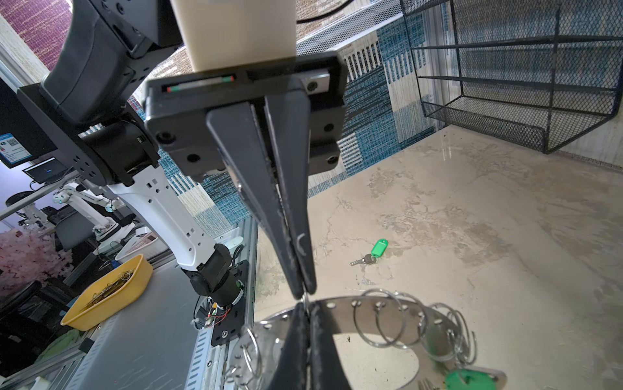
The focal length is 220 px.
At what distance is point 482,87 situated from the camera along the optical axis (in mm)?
569

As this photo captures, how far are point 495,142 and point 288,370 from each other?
2.330 ft

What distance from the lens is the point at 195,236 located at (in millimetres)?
428

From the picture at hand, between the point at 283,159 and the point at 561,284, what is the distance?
42.2 cm

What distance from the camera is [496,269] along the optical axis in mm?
339

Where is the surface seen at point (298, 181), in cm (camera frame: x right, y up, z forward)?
(-0.4, 0.5, 9.7)

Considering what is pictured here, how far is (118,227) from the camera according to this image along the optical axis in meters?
1.171

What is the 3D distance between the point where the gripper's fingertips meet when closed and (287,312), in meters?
0.020

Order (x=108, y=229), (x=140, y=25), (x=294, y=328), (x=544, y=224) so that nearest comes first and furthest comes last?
(x=294, y=328) → (x=140, y=25) → (x=544, y=224) → (x=108, y=229)

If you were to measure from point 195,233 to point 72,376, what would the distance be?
1.770 ft

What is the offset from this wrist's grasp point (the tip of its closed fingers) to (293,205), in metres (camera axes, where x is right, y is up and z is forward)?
(-0.005, 0.045, 0.000)

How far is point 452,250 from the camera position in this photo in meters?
0.391

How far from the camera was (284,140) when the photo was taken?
3.94 inches

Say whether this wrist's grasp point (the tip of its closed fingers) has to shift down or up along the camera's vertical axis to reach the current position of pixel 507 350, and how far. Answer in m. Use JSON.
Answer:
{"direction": "down", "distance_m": 0.131}

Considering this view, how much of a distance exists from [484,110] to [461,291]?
1.577 feet

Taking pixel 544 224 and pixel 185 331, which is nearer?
pixel 544 224

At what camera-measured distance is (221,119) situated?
98 millimetres

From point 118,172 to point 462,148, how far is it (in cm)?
75.3

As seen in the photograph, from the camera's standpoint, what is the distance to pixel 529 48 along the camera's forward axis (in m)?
0.449

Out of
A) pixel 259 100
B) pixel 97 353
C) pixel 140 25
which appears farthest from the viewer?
pixel 97 353

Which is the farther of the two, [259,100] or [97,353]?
[97,353]

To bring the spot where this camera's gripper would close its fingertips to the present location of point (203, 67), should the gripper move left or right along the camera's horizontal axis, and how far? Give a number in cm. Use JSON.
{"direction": "left", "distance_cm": 4.9}

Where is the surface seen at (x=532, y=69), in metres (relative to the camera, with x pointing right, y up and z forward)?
(0.468, 0.240, 0.456)

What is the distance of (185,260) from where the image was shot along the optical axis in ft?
1.383

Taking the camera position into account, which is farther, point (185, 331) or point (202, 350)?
point (185, 331)

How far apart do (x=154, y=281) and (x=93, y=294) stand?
0.695 feet

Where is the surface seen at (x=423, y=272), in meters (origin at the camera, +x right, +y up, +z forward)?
(0.202, -0.132, 0.384)
